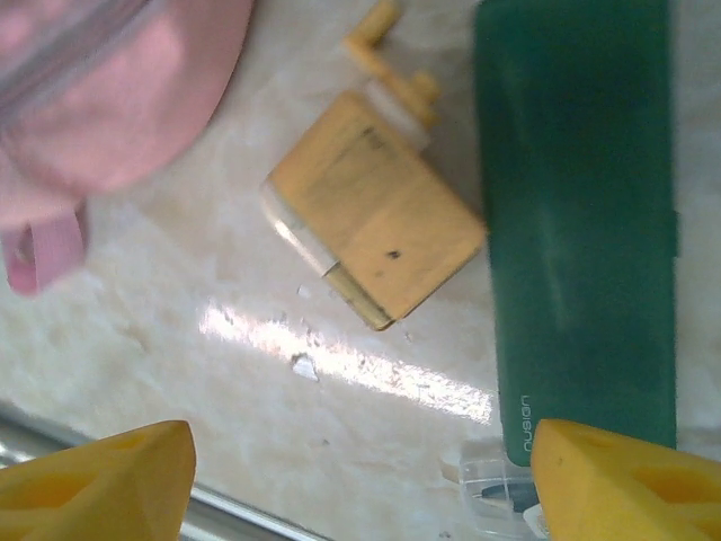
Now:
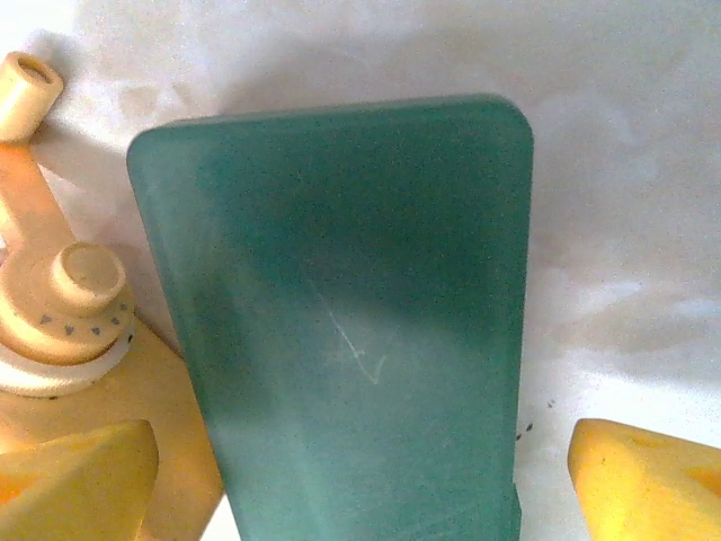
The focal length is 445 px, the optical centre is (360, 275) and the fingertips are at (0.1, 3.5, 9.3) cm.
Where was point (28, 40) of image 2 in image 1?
out of view
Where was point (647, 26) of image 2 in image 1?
out of view
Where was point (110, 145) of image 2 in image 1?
[420, 48]
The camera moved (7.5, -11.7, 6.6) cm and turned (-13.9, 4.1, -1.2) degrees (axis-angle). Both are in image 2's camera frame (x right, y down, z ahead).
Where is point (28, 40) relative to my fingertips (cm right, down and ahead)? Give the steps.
Match in image 1: out of view, so can't triangulate
Estimated depth ≈ 9.6 cm
Right of the camera ≈ -7.3 cm
Down from the camera ≈ -5.2 cm
Offset = (right, down, depth) − fingertips = (-7.3, -5.2, 9.6) − (0.1, 3.5, 9.3) = (-7.4, -8.7, 0.3) cm
Between the fingers? no
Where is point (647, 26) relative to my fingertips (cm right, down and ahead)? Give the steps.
Match in image 1: out of view, so can't triangulate
Estimated depth ≈ 7.6 cm
Right of the camera = (x − centre x) × depth / focal length = (647 − 360) × 7.6 / 445 = 4.9 cm
Down from the camera = (y − centre y) × depth / focal length = (26 − 275) × 7.6 / 445 = -4.3 cm
Offset = (right, down, depth) − fingertips = (4.9, -4.3, 7.6) − (0.1, 3.5, 9.3) = (4.8, -7.8, -1.7) cm
Between the fingers? no
